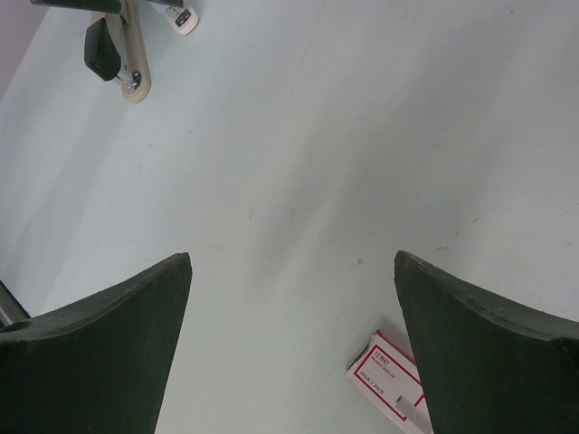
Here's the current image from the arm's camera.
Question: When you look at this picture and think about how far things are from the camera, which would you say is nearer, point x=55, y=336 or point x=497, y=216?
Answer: Point x=55, y=336

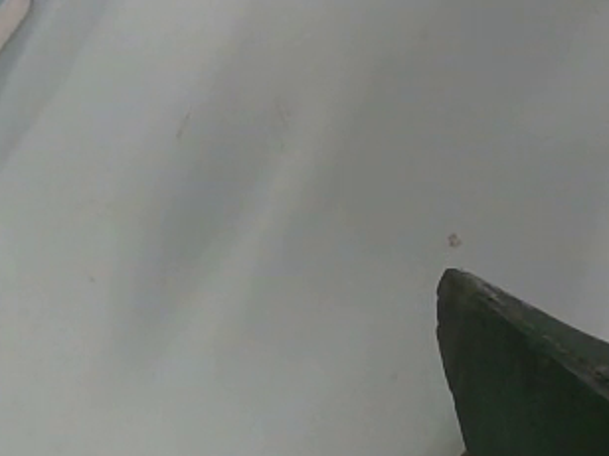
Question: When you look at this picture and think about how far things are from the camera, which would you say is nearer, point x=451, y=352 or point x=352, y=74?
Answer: Point x=451, y=352

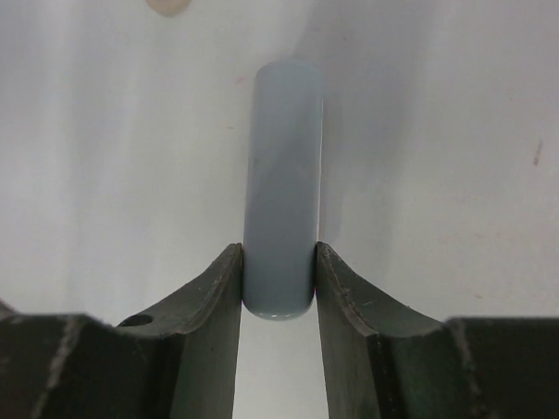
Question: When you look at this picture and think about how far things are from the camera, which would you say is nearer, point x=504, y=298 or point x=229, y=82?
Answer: Point x=504, y=298

